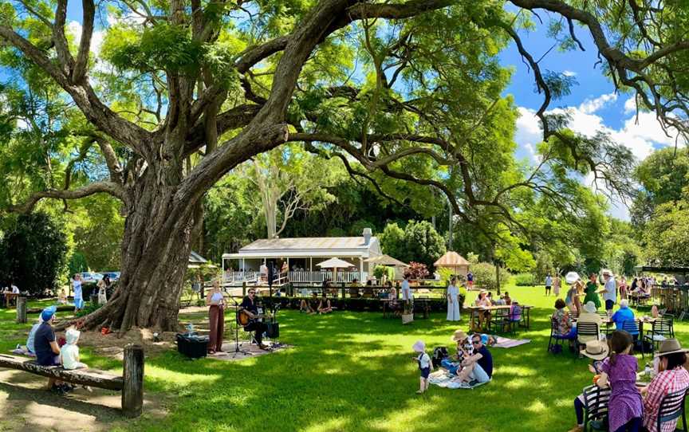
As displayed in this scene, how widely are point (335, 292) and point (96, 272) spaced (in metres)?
29.6

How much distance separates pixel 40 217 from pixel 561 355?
90.0 ft

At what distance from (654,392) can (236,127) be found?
13631mm

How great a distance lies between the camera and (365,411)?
25.7 feet

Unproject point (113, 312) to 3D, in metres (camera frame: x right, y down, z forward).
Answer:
(-5.76, 2.42, 13.67)

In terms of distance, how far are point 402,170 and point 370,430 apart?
13.0 m

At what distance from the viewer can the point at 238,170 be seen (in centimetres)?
4247

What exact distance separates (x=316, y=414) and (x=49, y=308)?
168 inches

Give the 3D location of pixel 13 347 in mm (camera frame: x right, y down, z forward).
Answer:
(-7519, 2984, 12469)

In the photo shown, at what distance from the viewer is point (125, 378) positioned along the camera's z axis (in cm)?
718

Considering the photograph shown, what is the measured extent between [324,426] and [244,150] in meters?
7.11

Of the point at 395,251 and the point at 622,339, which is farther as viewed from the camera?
the point at 395,251

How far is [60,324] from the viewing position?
14094mm

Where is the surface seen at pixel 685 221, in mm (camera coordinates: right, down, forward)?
(15549, 236, 25000)

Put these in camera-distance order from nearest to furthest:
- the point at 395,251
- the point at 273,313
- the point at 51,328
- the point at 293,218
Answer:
1. the point at 51,328
2. the point at 273,313
3. the point at 395,251
4. the point at 293,218

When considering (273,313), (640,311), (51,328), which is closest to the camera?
(51,328)

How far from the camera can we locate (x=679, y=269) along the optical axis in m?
19.0

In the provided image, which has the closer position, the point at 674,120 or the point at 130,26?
the point at 674,120

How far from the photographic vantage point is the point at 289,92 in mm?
12688

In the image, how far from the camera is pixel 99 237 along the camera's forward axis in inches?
1953

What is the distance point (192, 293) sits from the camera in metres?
27.5

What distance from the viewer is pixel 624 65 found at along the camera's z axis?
33.4ft

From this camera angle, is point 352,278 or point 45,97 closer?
point 45,97
